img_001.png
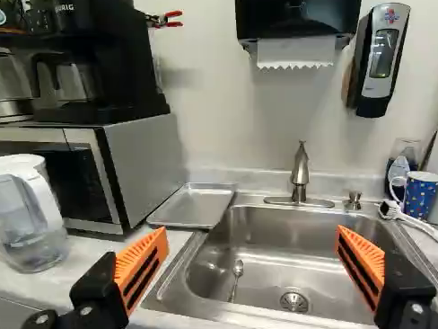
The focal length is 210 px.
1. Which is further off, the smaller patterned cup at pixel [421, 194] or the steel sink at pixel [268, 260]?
steel sink
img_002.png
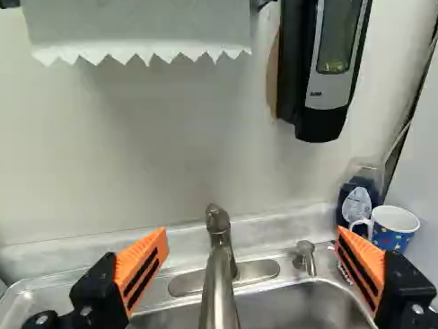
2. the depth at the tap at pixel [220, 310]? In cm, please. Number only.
23.4
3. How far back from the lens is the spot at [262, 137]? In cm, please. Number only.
46.2
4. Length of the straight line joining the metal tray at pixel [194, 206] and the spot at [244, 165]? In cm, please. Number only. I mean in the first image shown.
27.2
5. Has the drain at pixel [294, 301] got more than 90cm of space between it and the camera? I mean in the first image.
no
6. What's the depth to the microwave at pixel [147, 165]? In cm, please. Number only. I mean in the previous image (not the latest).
71.1
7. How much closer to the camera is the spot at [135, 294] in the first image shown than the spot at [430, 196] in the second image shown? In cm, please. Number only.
22.4
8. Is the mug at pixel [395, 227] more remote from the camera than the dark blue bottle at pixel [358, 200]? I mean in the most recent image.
no
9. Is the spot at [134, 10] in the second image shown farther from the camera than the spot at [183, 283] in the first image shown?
no
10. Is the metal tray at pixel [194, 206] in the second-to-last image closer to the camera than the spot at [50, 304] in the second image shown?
no
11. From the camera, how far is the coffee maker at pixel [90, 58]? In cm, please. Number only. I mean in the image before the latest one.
67.5
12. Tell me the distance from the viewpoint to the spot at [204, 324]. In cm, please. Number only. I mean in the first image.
37.5
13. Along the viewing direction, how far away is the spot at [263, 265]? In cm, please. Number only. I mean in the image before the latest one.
74.2
